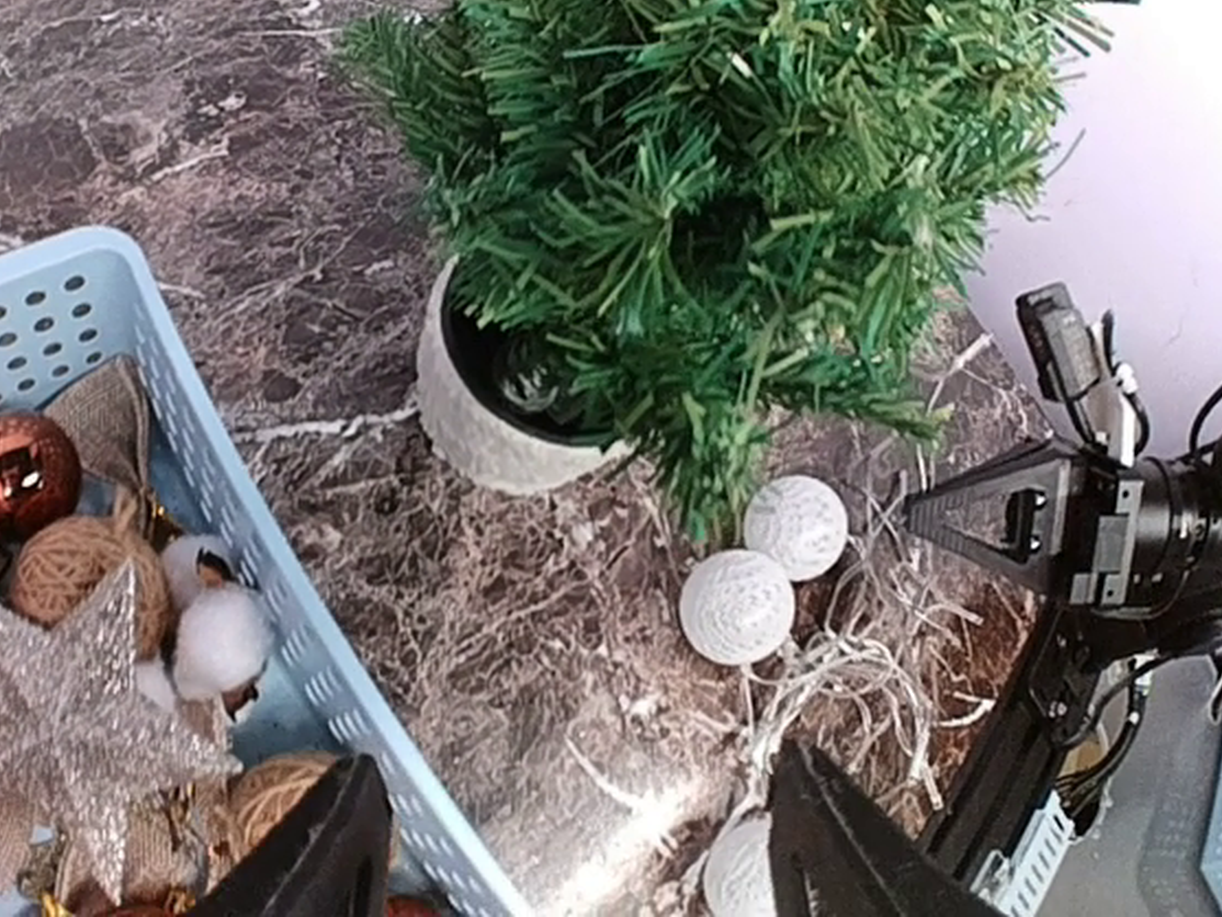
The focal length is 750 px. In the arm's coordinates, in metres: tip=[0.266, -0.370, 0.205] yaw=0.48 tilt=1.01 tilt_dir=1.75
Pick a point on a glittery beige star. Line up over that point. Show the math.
Glittery beige star: pixel (71, 740)
Where the gripper would land: (359, 784)
Error right in the image ≈ -0.094 m
Error up in the image ≈ 0.001 m
Image right, in the arm's axes = (cos(yaw), sin(yaw)) = (cos(0.48), sin(0.48)) = (0.887, 0.462)
Image up, in the arm's axes = (-sin(yaw), cos(yaw)) = (-0.462, 0.887)
Move = error right × image right + error up × image up = -0.094 × (0.887, 0.462) + 0.001 × (-0.462, 0.887) = (-0.084, -0.043) m
Target = tip + move = (0.266, -0.370) + (-0.084, -0.043) = (0.182, -0.413) m
Distance to move = √((-0.084)² + (-0.043)²) = 0.094 m
Lined up before moving (within 0.02 m)? 0.094 ≥ 0.02, so no
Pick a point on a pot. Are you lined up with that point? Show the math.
Pot: pixel (516, 455)
Where the gripper would land: (359, 784)
Error right in the image ≈ 0.041 m
Error up in the image ≈ 0.120 m
Image right, in the arm's axes = (cos(yaw), sin(yaw)) = (cos(0.48), sin(0.48)) = (0.887, 0.462)
Image up, in the arm's axes = (-sin(yaw), cos(yaw)) = (-0.462, 0.887)
Move = error right × image right + error up × image up = 0.041 × (0.887, 0.462) + 0.120 × (-0.462, 0.887) = (-0.019, 0.125) m
Target = tip + move = (0.266, -0.370) + (-0.019, 0.125) = (0.247, -0.245) m
Distance to move = √((-0.019)² + 0.125²) = 0.126 m
Lined up (within 0.02 m)? 0.126 ≥ 0.02, so no
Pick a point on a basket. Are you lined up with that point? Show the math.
Basket: pixel (62, 303)
Where the gripper would land: (359, 784)
Error right in the image ≈ -0.130 m
Error up in the image ≈ 0.136 m
Image right, in the arm's axes = (cos(yaw), sin(yaw)) = (cos(0.48), sin(0.48)) = (0.887, 0.462)
Image up, in the arm's axes = (-sin(yaw), cos(yaw)) = (-0.462, 0.887)
Move = error right × image right + error up × image up = -0.130 × (0.887, 0.462) + 0.136 × (-0.462, 0.887) = (-0.178, 0.061) m
Target = tip + move = (0.266, -0.370) + (-0.178, 0.061) = (0.088, -0.309) m
Distance to move = √((-0.178)² + 0.061²) = 0.188 m
Lined up (within 0.02 m)? 0.188 ≥ 0.02, so no
